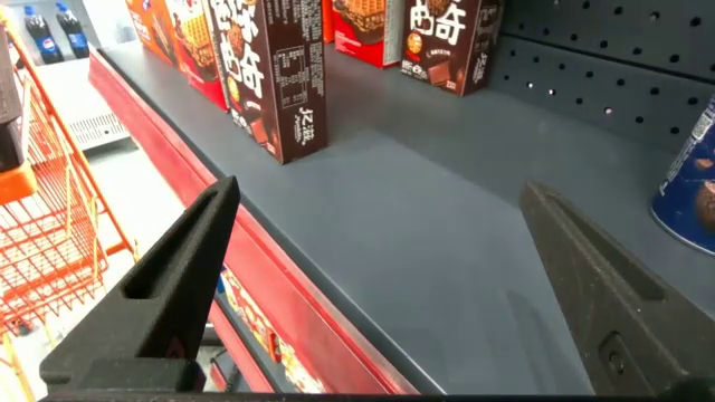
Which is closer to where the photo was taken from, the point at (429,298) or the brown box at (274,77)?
The point at (429,298)

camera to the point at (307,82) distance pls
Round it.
Approx. 24 cm

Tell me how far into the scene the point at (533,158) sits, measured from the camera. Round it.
Approx. 27 cm

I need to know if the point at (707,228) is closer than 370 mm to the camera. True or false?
True

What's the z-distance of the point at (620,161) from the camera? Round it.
Approx. 27 cm

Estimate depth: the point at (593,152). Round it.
Approx. 27 cm

